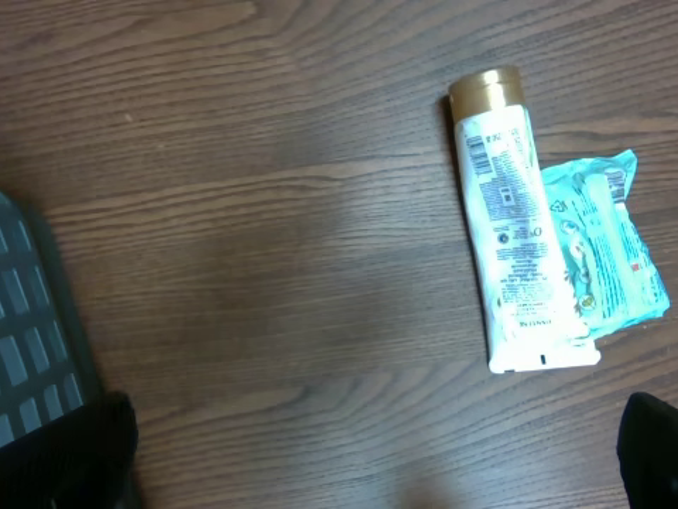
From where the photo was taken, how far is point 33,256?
1.003 ft

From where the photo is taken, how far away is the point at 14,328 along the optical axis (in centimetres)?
26.1

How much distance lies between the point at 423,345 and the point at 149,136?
25.5cm

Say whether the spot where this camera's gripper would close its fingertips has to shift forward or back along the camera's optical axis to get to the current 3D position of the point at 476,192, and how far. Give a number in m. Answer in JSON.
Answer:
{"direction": "forward", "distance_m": 0.214}

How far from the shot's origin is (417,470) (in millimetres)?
354

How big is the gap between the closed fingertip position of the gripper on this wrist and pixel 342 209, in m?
0.255

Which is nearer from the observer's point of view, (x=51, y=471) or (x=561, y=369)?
(x=51, y=471)

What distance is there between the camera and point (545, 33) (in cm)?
32.5

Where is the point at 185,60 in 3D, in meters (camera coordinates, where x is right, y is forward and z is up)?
(-0.110, 0.337, 0.140)

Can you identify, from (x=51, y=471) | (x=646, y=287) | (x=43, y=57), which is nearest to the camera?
(x=51, y=471)

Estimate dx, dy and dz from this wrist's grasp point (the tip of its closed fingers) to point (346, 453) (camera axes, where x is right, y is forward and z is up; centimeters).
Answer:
(0.1, 26.1, -12.0)

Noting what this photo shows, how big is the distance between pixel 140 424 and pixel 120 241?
0.141 m

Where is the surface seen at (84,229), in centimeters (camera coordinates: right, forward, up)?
(-18.7, 35.0, 1.8)

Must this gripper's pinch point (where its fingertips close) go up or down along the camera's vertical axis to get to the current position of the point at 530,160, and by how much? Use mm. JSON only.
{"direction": "up", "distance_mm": 95}

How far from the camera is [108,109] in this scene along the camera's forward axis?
1.122 feet

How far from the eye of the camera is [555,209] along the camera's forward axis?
308mm

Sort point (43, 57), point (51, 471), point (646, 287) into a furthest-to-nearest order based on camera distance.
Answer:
1. point (43, 57)
2. point (646, 287)
3. point (51, 471)

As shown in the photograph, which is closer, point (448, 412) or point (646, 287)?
point (646, 287)

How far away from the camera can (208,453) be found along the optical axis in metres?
0.360

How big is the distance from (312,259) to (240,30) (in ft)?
0.567

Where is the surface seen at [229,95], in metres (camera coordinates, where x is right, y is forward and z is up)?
(-0.079, 0.338, 0.115)

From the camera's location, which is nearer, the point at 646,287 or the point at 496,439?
the point at 646,287

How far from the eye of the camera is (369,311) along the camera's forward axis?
346 mm

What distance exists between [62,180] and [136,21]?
0.126 meters

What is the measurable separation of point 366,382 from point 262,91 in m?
0.230

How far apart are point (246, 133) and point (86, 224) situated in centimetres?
13.6

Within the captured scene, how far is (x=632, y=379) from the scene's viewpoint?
0.341m
